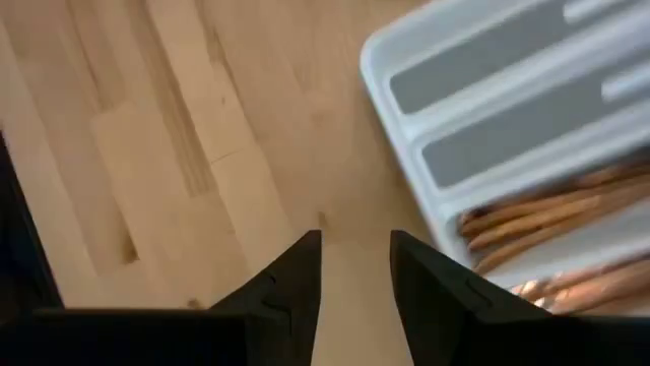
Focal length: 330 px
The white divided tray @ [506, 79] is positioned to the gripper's right.
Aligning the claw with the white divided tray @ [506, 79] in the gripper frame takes 112 millimeters right and 45 millimeters up.
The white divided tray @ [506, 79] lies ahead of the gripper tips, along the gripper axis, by 138 millimeters.
